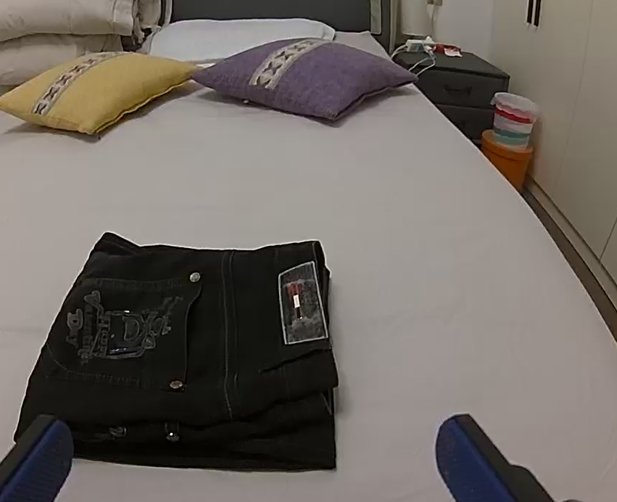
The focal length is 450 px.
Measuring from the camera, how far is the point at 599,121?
4.288 ft

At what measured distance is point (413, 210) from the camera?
0.596 meters

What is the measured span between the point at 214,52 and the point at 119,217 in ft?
3.391

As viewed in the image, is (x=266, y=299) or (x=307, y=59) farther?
(x=307, y=59)

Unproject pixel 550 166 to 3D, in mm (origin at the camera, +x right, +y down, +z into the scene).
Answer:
(1017, -364, 1664)

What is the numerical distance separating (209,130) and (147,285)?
0.515 m

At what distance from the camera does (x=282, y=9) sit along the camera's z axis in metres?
1.715

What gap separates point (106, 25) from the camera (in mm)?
1224

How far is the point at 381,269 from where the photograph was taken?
19.08 inches

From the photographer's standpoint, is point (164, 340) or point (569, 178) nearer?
point (164, 340)

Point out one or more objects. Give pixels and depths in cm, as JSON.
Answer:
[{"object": "pale grey bedsheet", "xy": [178, 178], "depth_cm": 66.0}, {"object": "black denim pants", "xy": [190, 355], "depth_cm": 33.2}]

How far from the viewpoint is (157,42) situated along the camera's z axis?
4.723 feet

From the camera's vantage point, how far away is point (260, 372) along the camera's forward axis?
313 millimetres

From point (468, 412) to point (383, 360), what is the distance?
3.42 inches

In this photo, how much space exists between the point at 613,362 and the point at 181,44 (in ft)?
5.014

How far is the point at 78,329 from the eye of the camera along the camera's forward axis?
33.7cm

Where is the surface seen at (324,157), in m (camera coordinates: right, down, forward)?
(0.028, -0.156, 0.737)

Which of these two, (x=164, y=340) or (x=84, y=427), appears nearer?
(x=84, y=427)
